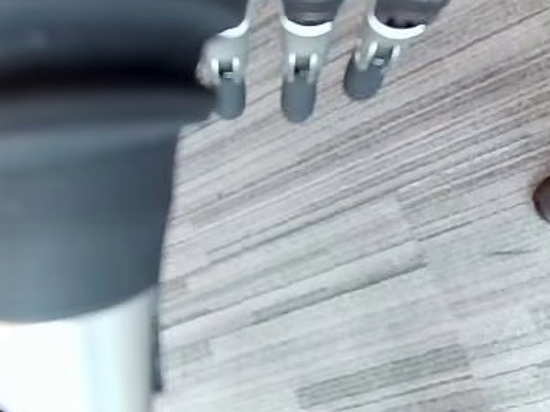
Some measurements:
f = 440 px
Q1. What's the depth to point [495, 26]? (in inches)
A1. Around 22.4 inches.

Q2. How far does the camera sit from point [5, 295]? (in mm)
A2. Roughly 80 millimetres from the viewpoint.

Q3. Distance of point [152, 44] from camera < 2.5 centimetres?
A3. nope

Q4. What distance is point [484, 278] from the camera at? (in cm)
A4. Point [484, 278] sits about 55.9 centimetres away.

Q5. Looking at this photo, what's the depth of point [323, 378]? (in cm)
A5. It's 60.2 centimetres away.

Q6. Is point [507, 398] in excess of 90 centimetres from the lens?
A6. nope

